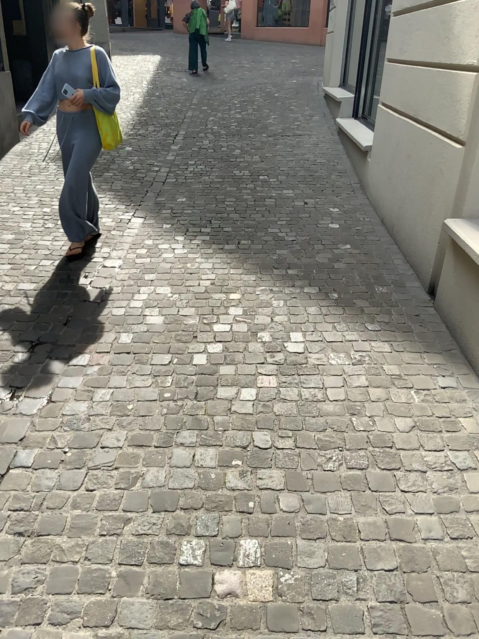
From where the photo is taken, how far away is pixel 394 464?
205cm

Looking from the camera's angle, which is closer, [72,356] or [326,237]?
[72,356]

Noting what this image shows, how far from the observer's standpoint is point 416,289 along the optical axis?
11.4 ft

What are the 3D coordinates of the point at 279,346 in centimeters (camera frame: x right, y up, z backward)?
(22, -18, -284)

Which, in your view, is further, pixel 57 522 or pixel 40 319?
pixel 40 319

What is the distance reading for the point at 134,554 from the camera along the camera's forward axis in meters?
1.71

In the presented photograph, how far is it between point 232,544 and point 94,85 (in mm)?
3193

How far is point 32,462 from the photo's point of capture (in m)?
2.07

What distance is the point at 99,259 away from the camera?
3.96 meters

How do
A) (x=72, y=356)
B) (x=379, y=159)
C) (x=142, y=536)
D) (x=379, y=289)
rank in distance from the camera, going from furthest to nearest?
(x=379, y=159) > (x=379, y=289) > (x=72, y=356) > (x=142, y=536)

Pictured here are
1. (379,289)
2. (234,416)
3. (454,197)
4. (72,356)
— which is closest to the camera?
(234,416)

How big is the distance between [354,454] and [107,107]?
9.65ft

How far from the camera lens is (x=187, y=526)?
1.80 m

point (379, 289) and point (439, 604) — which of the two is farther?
point (379, 289)

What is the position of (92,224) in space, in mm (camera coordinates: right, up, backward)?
(-1066, 641, -3885)

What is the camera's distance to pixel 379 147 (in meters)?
4.91

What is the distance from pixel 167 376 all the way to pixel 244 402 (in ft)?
1.39

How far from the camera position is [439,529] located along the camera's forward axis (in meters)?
1.79

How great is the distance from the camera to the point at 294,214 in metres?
4.86

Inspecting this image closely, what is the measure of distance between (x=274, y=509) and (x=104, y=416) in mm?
870

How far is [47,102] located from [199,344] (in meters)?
2.15

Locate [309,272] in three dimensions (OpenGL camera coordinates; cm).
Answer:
(49, 28, -371)

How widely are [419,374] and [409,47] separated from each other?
2828 millimetres
